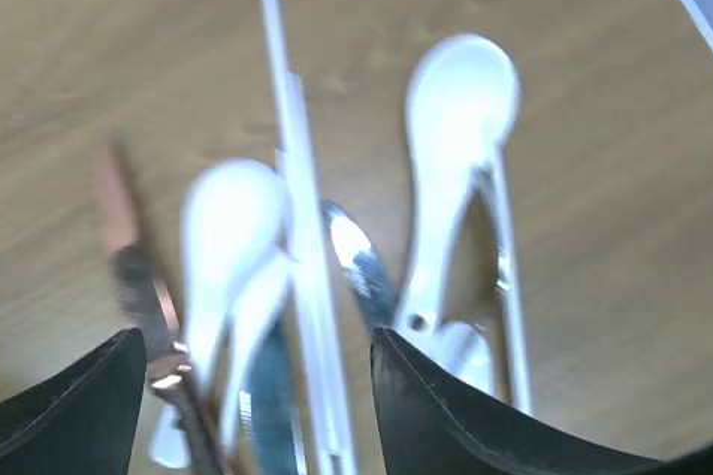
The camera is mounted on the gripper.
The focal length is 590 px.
From the camera's view, is my hand to the right of the white spoon at x=236, y=203? (yes/no)

yes

In the camera's frame, what displacement brings the silver knife at x=269, y=399 to where the white spoon at x=236, y=203 is? Give left/right, up/down and forward/back.

left 0.014m; up 0.084m; back 0.009m

